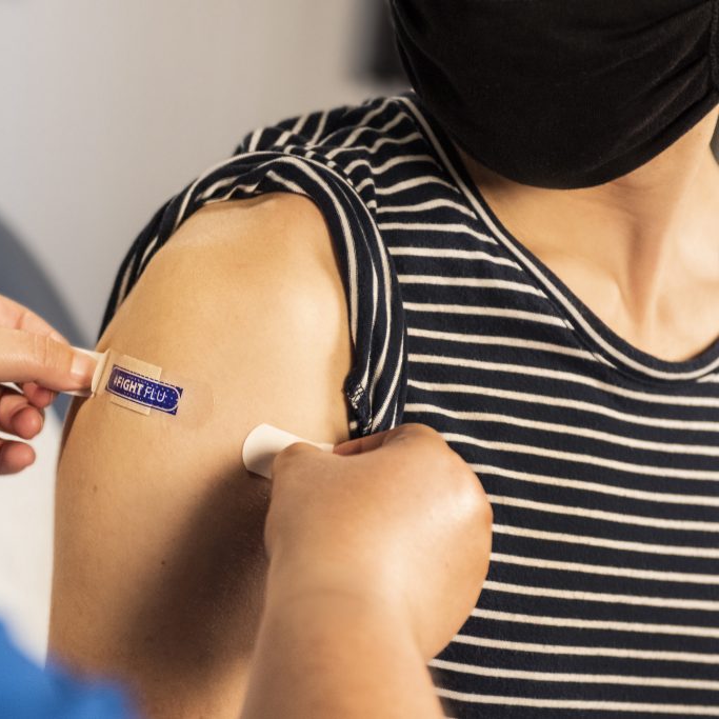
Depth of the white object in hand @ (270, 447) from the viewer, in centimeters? 64.2 centimeters
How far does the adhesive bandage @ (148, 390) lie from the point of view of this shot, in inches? 25.5 inches
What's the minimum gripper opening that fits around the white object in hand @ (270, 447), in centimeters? 2.0 centimeters
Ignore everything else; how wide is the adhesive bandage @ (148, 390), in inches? 0.7 inches
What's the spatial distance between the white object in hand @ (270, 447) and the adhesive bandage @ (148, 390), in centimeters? 5.0 centimeters
